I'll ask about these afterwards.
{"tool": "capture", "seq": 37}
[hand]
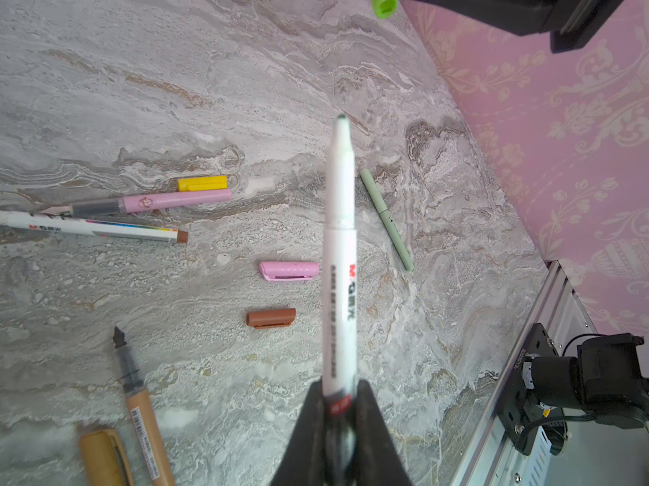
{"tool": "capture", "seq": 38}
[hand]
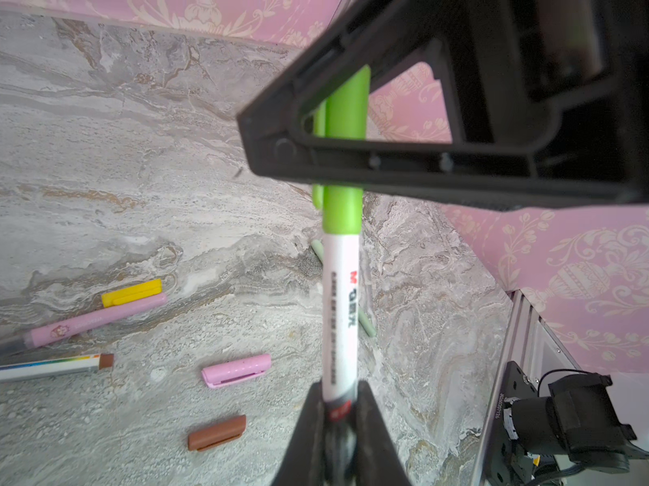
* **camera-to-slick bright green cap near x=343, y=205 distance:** 7.4 centimeters.
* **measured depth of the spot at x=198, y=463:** 21.7 centimeters.
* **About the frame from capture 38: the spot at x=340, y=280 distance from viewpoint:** 7.7 centimeters.
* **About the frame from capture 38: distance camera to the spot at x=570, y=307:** 56.6 centimeters.
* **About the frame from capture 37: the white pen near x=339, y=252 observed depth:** 7.8 centimeters.
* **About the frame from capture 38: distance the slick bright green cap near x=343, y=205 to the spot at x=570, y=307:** 73.9 centimeters.
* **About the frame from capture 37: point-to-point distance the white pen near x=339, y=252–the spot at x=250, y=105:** 28.8 centimeters.
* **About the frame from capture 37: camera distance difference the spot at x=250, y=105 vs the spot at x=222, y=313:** 7.4 centimeters.
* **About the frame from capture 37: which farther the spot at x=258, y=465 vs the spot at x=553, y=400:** The spot at x=553, y=400.
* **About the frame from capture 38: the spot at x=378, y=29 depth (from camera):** 5.9 centimeters.
